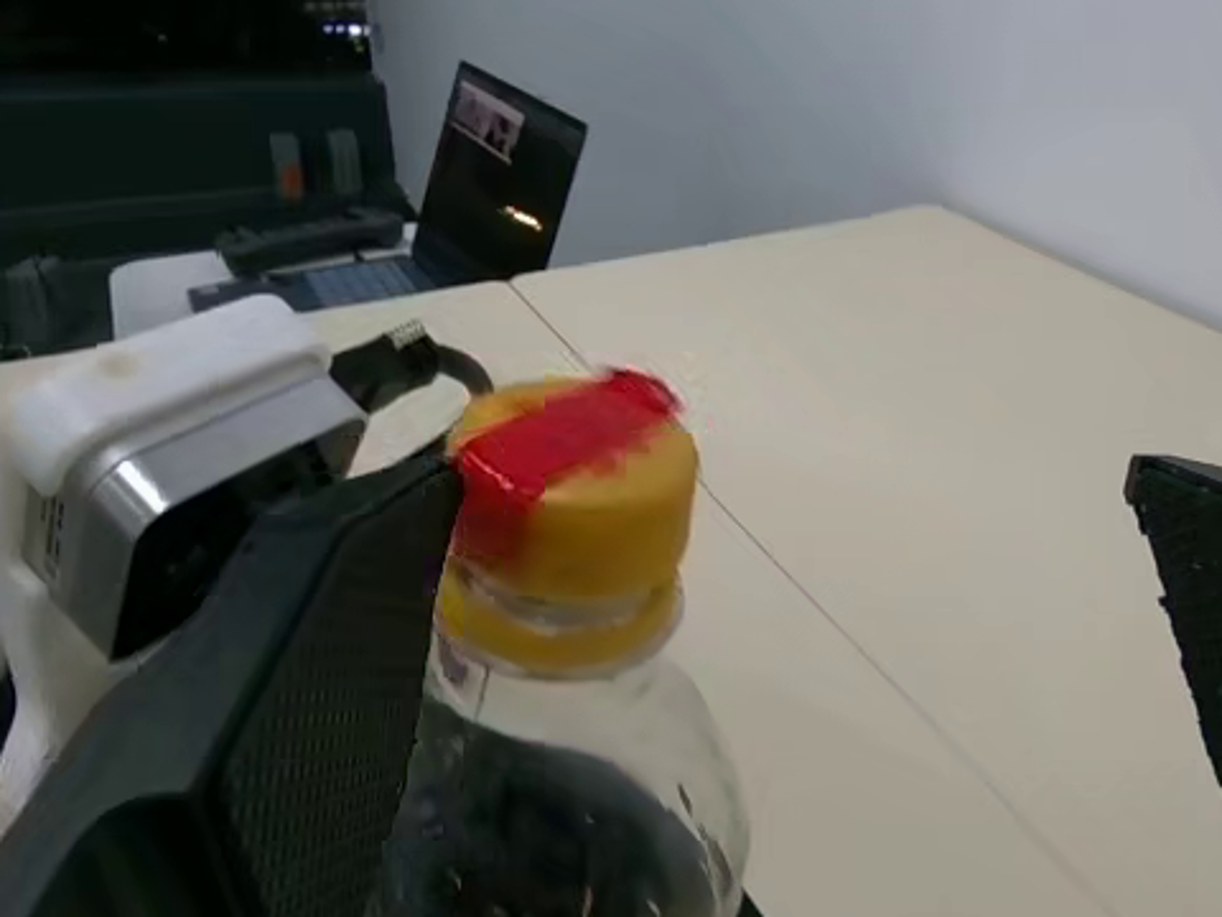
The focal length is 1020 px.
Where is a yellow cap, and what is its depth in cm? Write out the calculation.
Location: (602, 538)
Endpoints: (467, 642), (691, 510)
Size in the image = sqrt((691 - 467)^2 + (642 - 510)^2) = 260 px
Real size ≈ 2.8 cm
Distance = focal length * real size / size in the image = 1020 * 2.8 / 260 = 11.0 cm
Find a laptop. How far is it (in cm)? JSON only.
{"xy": [507, 149], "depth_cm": 96.2}
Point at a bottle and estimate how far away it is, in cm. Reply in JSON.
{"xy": [551, 594], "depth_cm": 10.6}
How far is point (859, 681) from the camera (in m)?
0.37
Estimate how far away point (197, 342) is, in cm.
16.0
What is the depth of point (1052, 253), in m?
0.78
